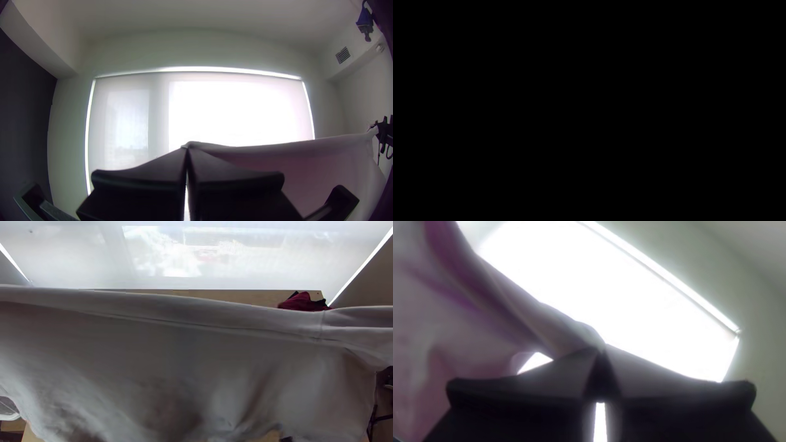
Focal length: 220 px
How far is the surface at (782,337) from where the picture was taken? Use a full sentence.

Along the camera's viewing axis, the surface at (782,337) is 89 cm out.

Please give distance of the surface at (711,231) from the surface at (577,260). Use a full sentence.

A straight line from the surface at (711,231) to the surface at (577,260) would be 75 cm long.

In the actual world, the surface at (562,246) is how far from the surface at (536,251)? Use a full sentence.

Going straight from the surface at (562,246) to the surface at (536,251) covers 13 cm.

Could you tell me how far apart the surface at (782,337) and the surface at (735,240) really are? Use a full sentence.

The distance of the surface at (782,337) from the surface at (735,240) is about 63 cm.

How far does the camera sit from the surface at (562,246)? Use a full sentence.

In this image, the depth of the surface at (562,246) is roughly 94 cm.

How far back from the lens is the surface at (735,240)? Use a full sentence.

The surface at (735,240) sits 89 cm from the camera.

